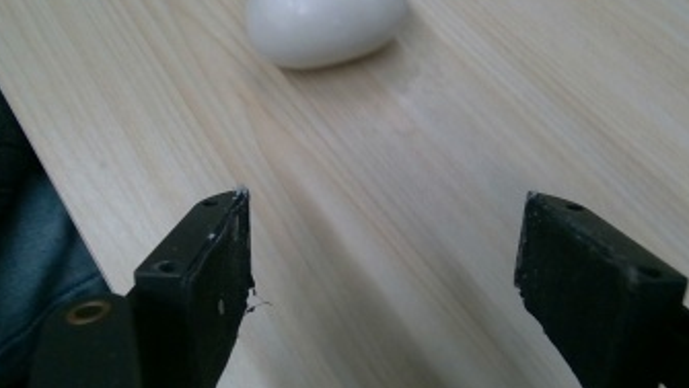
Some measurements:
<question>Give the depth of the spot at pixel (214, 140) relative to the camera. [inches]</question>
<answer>5.9 inches</answer>
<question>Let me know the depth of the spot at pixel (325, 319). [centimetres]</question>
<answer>13.1 centimetres</answer>
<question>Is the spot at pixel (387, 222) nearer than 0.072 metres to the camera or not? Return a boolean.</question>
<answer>False</answer>
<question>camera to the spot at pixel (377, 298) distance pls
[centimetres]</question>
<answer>13.3 centimetres</answer>
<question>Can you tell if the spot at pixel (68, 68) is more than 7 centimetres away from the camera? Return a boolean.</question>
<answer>True</answer>
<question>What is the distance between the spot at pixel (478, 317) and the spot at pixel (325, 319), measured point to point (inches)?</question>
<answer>1.7 inches</answer>
